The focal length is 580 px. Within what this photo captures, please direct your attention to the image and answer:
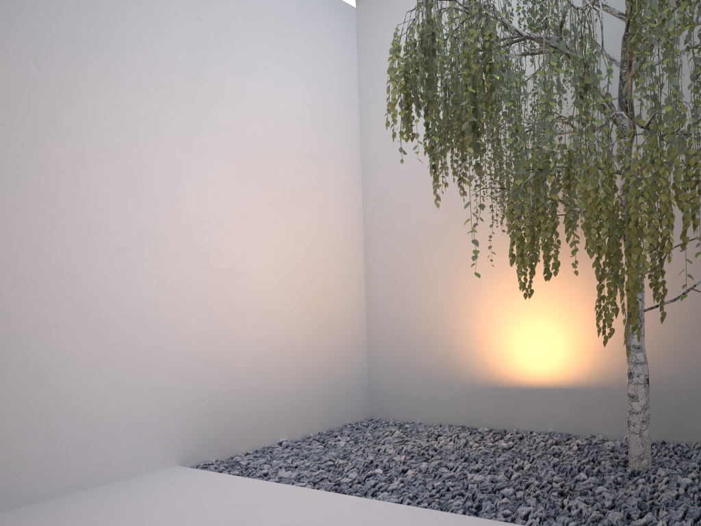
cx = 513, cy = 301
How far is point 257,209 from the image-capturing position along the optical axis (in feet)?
12.2

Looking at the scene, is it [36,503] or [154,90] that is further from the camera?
[154,90]

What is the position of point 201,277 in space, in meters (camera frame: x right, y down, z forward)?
(-1.83, -0.15, 3.39)

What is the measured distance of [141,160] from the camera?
312 cm

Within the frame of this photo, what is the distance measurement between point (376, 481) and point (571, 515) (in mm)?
1055

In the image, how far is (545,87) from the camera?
215 cm

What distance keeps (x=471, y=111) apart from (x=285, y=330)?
7.89 ft

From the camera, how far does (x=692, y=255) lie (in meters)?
3.21

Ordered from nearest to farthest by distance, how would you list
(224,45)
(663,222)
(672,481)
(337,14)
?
1. (663,222)
2. (672,481)
3. (224,45)
4. (337,14)

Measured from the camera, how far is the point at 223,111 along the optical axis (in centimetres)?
354

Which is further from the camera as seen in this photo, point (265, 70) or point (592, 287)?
point (265, 70)

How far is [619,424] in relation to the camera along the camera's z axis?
3.44 metres

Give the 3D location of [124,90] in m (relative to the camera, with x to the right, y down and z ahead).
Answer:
(-2.09, -1.13, 3.06)

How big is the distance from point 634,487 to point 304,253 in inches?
109

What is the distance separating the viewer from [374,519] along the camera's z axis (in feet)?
7.30

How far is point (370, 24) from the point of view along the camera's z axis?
4439 millimetres

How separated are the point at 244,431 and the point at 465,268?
5.69ft

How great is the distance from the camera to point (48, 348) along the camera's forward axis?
2739mm

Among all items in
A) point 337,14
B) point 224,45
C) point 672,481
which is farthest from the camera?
point 337,14

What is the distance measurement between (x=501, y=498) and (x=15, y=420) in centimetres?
225

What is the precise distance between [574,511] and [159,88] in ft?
10.4

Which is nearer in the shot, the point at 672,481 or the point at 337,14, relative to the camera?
the point at 672,481

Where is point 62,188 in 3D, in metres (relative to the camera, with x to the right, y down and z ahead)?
(-2.21, -0.56, 2.81)
